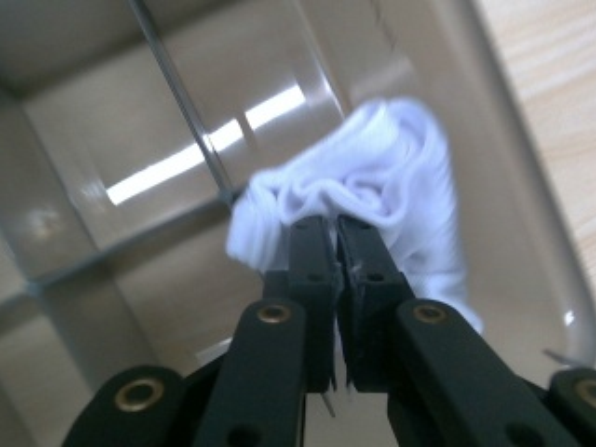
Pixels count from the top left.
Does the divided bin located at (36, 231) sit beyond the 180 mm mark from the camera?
No.
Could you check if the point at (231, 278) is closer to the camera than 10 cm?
No.
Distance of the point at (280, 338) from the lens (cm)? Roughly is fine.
6 cm.
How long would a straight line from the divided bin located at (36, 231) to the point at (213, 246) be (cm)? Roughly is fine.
6 cm.
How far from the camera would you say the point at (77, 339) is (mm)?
116 mm.
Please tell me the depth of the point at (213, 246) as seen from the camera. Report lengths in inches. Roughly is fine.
6 in.
